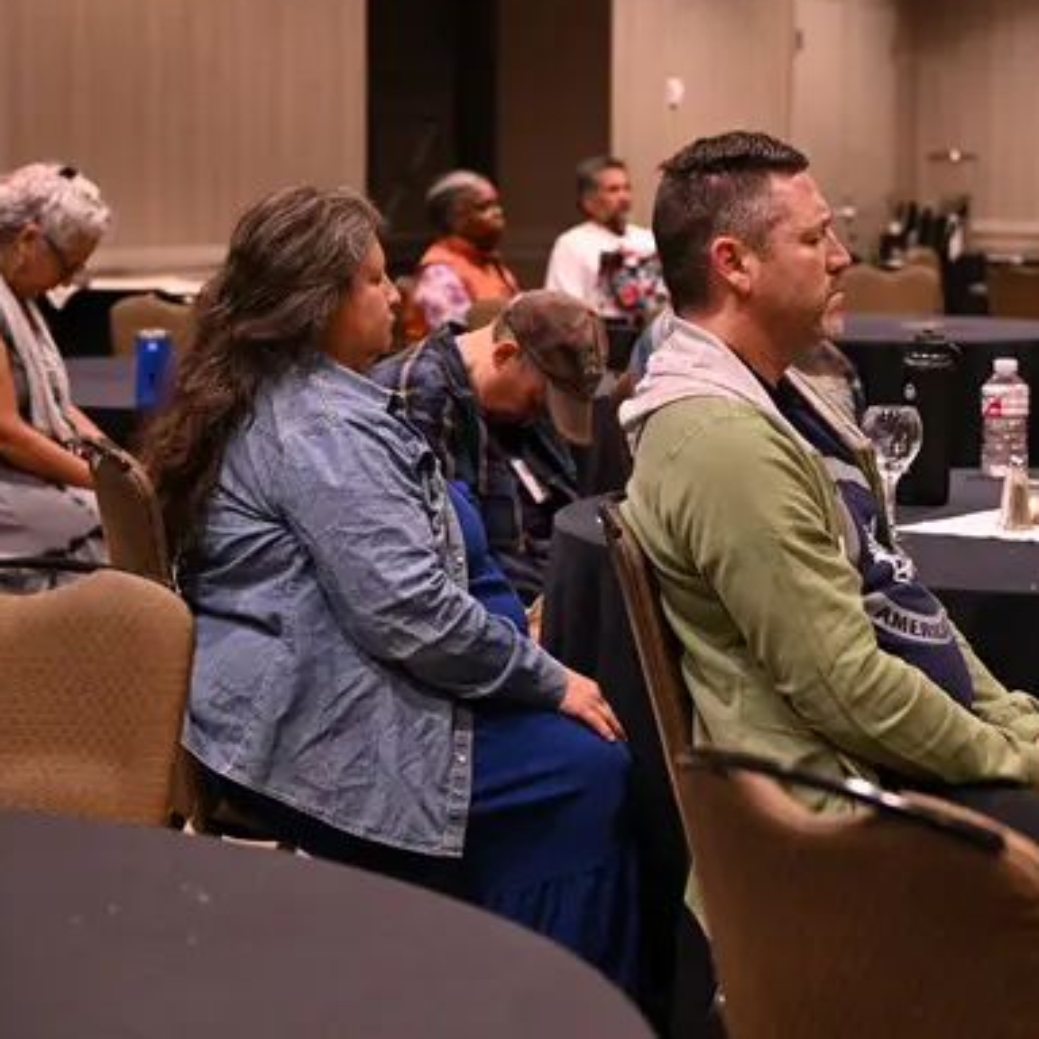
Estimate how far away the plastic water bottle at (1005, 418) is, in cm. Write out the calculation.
Opposite edges: (1005, 357), (1003, 477)
Actual span across the view ≈ 21.1 cm
Apparent span = √((1005 - 1003)² + (477 - 357)²) = 120 px
Focal length ≈ 2810 px
Depth = focal length · actual span / apparent span = 2810 · 21.1 / 120 = 494.1 cm
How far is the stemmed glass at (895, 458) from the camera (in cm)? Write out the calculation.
Opposite edges: (864, 411), (895, 525)
Actual span across the view ≈ 19.1 cm
Apparent span = √((895 - 864)² + (525 - 411)²) = 118 px
Depth = focal length · actual span / apparent span = 2810 · 19.1 / 118 = 454.8 cm
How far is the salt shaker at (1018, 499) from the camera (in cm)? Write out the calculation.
Opposite edges: (1016, 458), (1016, 531)
Actual span across the view ≈ 11.5 cm
Apparent span = 531 - 458 = 73 px
Depth = focal length · actual span / apparent span = 2810 · 11.5 / 73 = 442.7 cm
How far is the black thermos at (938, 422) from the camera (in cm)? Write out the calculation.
Opposite edges: (932, 328), (924, 506)
Actual span across the view ≈ 30.2 cm
Apparent span = √((932 - 924)² + (506 - 328)²) = 178 px
Depth = focal length · actual span / apparent span = 2810 · 30.2 / 178 = 476.8 cm
